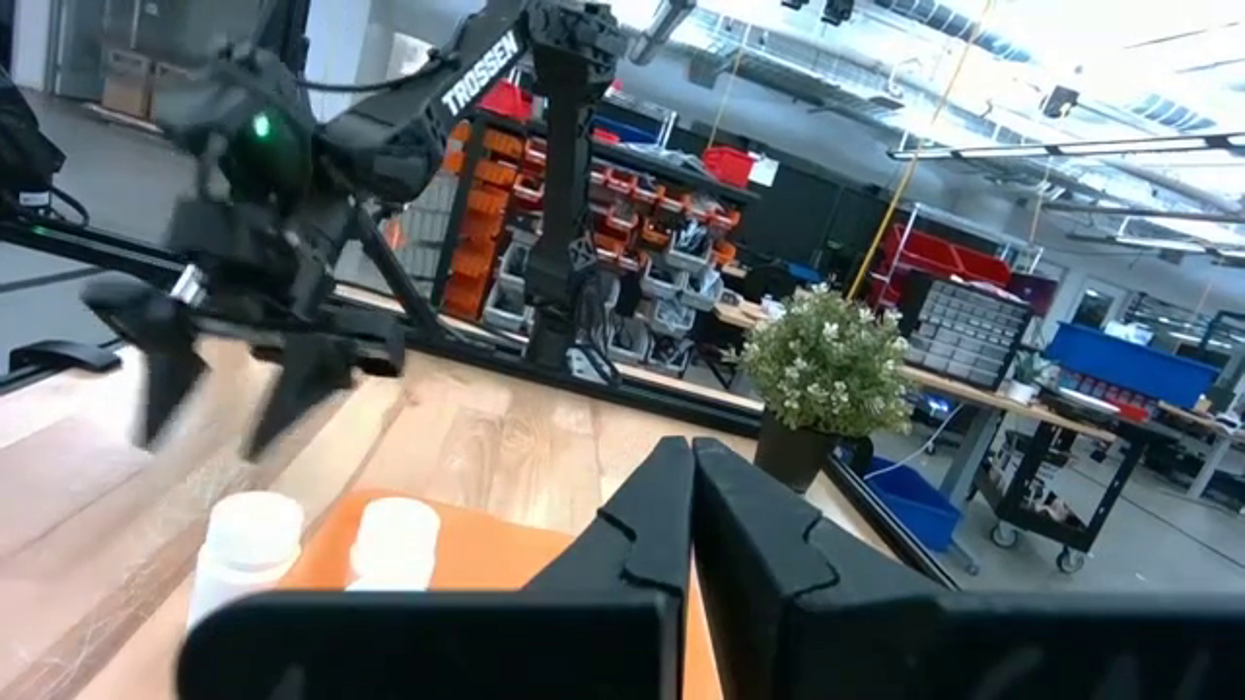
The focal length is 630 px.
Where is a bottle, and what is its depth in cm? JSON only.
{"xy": [248, 553], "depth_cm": 25.9}
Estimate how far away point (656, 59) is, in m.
4.811
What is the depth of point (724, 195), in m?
2.364
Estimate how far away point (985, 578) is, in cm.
268.1
